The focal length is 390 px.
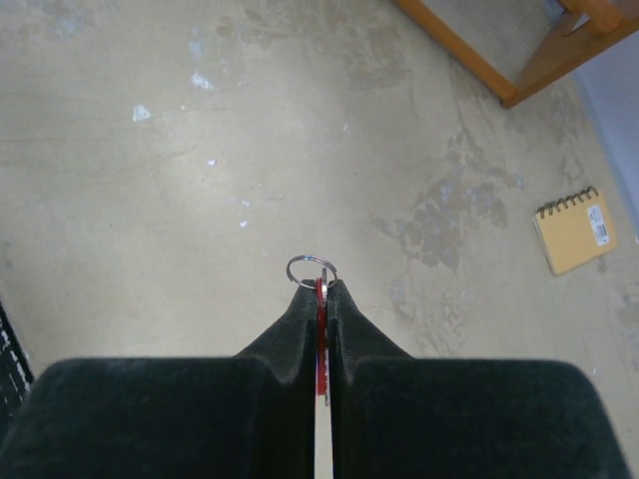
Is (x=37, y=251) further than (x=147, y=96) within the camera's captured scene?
No

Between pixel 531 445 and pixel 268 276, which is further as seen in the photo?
pixel 268 276

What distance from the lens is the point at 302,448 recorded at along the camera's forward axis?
0.221 feet

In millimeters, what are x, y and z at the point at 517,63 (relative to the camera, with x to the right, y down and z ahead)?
(246, -233, 497)

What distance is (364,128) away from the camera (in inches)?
17.59

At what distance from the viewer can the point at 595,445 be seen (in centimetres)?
3.0

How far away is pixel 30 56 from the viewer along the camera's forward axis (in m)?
0.378

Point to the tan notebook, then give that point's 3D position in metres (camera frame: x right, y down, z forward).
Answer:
[574,232], at (0.311, -0.016, 0.486)

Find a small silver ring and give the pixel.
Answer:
(312,258)

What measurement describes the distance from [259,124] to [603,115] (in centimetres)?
46.9

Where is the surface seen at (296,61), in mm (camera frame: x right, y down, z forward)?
(-34, -205, 435)

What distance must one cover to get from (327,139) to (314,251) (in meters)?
0.127

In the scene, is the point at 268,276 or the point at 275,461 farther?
the point at 268,276

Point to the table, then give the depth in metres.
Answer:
(150,200), 0.392 metres

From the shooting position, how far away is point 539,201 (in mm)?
491

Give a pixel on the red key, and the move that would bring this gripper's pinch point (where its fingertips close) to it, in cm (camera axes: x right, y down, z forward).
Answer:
[321, 299], offset (0.0, 0.1, -3.1)

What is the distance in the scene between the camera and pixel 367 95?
1.479 feet

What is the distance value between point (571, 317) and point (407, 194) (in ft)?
0.869

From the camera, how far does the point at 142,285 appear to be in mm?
384

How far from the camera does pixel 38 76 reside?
14.88 inches

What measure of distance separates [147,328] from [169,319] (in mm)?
22
